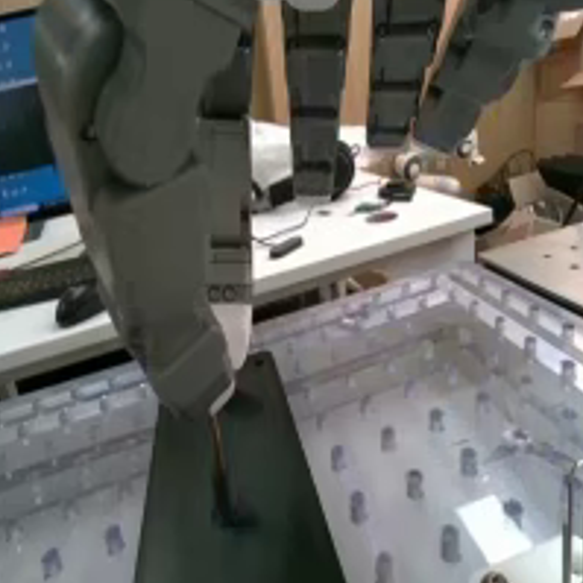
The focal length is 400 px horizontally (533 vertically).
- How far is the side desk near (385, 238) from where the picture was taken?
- About 62.5 centimeters.
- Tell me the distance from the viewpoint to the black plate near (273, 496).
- About 15.8 centimeters.
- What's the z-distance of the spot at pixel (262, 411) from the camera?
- About 20.3 centimeters.
